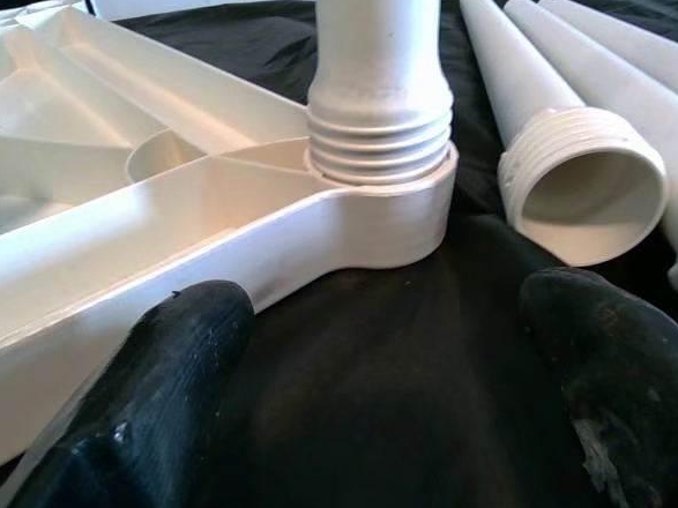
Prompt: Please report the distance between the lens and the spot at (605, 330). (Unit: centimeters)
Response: 7.2 centimeters

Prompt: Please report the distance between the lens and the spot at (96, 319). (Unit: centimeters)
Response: 11.6 centimeters

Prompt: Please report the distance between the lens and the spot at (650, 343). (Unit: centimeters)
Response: 6.5 centimeters

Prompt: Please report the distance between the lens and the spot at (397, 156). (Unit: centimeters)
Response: 14.6 centimeters

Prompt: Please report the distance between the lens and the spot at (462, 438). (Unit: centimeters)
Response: 11.2 centimeters

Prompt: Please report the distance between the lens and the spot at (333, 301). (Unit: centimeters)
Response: 15.8 centimeters

